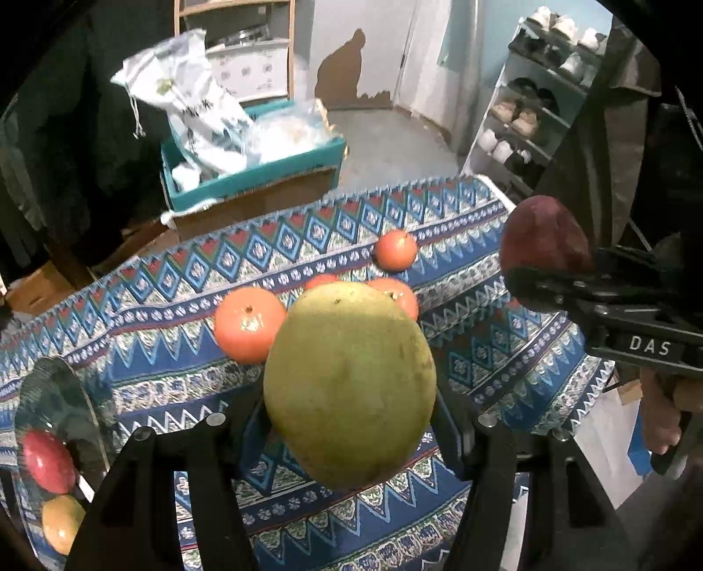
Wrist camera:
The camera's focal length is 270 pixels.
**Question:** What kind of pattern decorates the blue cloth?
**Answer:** The cloth has bands of diamonds, zigzags and ornate motifs.

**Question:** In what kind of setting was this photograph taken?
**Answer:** It was taken indoors, in a room with household belongings stored around it.

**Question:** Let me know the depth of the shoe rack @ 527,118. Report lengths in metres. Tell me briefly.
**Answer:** Roughly 0.702 metres from the viewpoint.

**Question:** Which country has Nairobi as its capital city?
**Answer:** Kenya

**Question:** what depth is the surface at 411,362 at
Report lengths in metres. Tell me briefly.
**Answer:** About 0.081 metres.

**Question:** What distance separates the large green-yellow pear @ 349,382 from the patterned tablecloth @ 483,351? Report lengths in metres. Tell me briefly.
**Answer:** Somewhere around 0.252 metres.

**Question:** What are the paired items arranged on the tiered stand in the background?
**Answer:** Shoes

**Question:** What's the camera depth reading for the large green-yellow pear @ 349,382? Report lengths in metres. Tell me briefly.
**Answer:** That's 0.072 metres.

